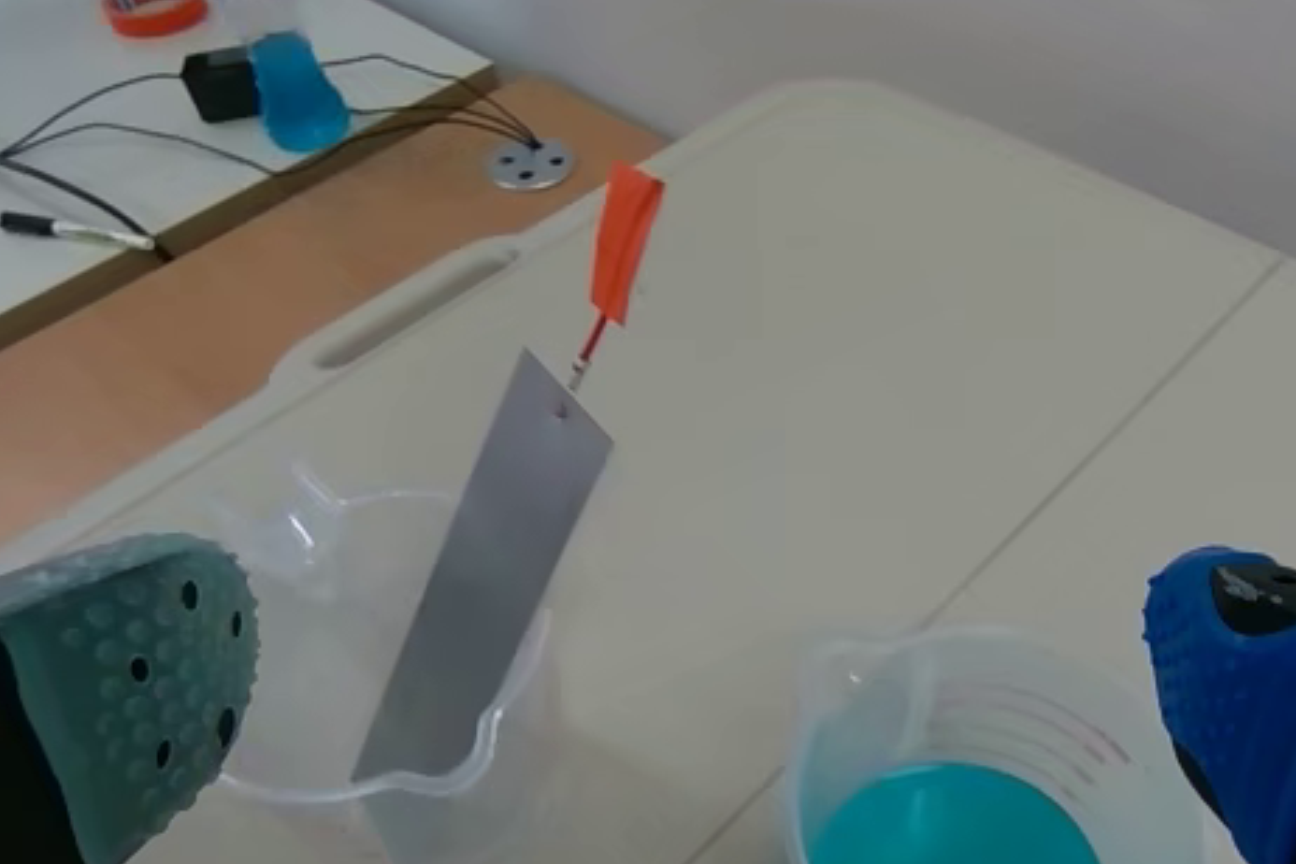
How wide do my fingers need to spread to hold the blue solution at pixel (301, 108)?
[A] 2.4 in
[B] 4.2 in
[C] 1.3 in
A
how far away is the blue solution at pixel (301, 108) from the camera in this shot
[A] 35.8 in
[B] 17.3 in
A
